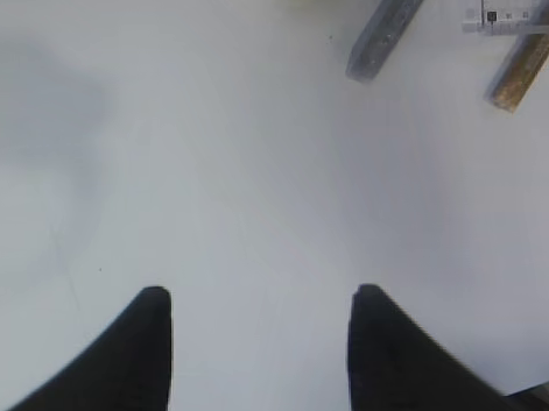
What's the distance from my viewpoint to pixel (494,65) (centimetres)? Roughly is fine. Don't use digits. Thirty-three centimetres
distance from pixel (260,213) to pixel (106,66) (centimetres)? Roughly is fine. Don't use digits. Eleven centimetres
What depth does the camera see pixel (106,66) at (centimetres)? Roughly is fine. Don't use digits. Twenty-nine centimetres
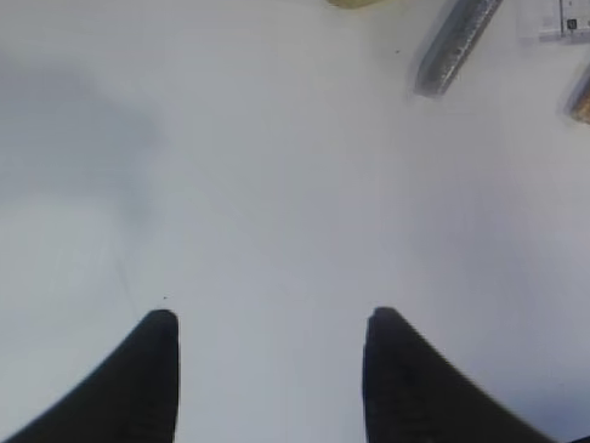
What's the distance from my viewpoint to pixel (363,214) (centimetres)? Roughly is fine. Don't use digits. Thirty-two centimetres
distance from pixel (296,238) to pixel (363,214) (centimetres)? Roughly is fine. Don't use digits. Four centimetres
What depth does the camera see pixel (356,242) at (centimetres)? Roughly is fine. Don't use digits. Thirty-two centimetres
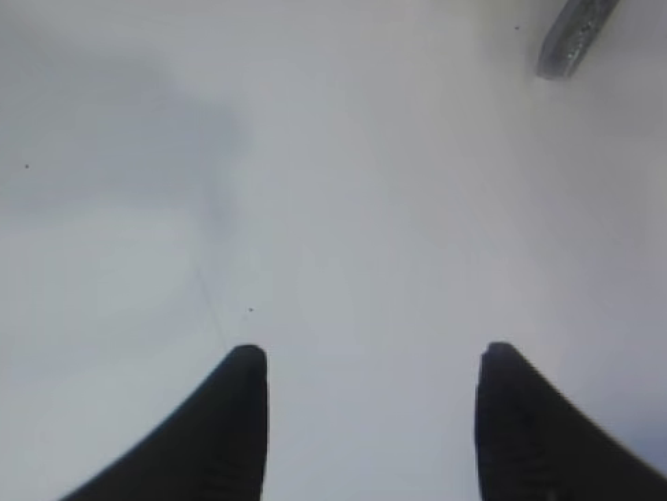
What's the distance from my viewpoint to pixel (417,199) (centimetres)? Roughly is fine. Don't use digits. Thirty centimetres
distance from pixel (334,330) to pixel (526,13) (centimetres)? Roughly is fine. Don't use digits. Seventeen centimetres
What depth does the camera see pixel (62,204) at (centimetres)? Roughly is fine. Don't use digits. Thirty centimetres
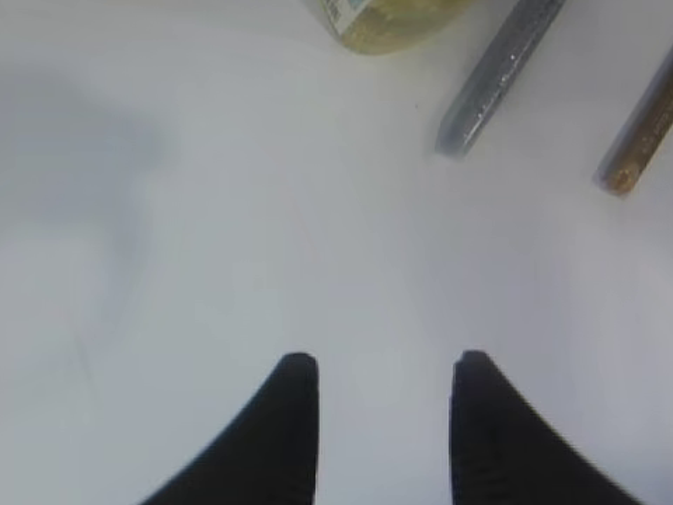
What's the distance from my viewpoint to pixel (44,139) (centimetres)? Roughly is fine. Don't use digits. Twenty-nine centimetres
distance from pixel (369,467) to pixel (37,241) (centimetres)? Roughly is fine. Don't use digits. Seventeen centimetres
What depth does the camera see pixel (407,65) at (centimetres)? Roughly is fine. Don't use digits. Thirty-two centimetres
